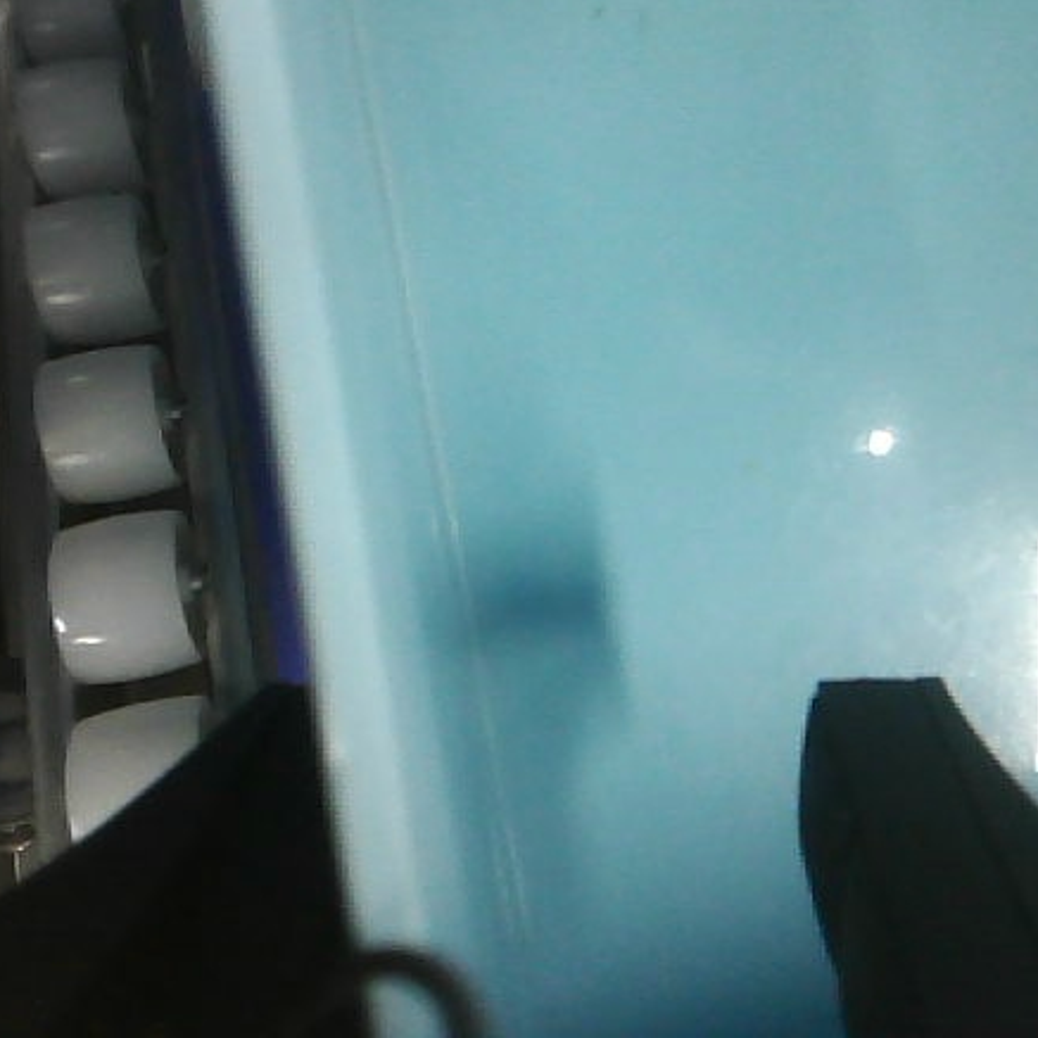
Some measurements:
In this image, the depth of the white rollers is roughly 248 mm.
From the image, the width of the white rollers is estimated at 26 mm.
